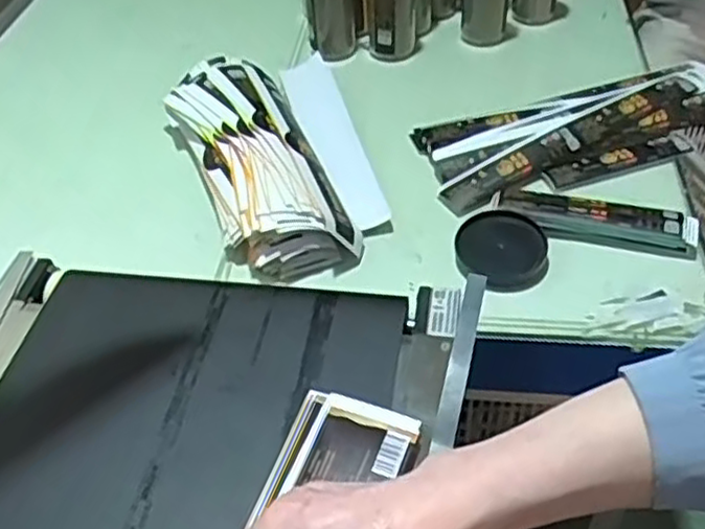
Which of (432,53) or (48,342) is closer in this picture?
(48,342)

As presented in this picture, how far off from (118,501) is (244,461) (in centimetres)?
8.5

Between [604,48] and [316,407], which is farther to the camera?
[604,48]

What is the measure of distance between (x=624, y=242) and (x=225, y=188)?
0.414m

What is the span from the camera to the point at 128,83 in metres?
0.992

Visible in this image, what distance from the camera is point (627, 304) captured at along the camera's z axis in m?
0.699

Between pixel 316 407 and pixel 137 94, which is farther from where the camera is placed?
pixel 137 94

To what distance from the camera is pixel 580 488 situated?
1.262 ft

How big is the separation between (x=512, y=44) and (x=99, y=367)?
2.426 ft

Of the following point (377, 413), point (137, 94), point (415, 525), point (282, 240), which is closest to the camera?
point (415, 525)

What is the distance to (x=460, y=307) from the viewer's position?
23.22 inches

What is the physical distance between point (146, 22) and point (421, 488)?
90.3cm

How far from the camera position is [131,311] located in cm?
61.7

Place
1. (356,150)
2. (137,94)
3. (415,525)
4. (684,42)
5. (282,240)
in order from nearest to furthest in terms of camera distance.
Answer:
(415,525) < (282,240) < (356,150) < (137,94) < (684,42)

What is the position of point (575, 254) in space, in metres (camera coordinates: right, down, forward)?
(0.229, -0.010, 0.768)

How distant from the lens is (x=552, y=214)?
766 millimetres

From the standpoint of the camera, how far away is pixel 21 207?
85.4 centimetres

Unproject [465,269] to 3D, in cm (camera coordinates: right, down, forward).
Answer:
(11.2, 0.5, 73.4)

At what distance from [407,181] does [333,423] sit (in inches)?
15.25

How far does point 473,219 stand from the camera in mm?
765

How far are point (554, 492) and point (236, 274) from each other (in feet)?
1.500

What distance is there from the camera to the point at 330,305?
606 mm

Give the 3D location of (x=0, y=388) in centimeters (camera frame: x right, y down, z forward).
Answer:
(-26.2, 9.2, 55.7)
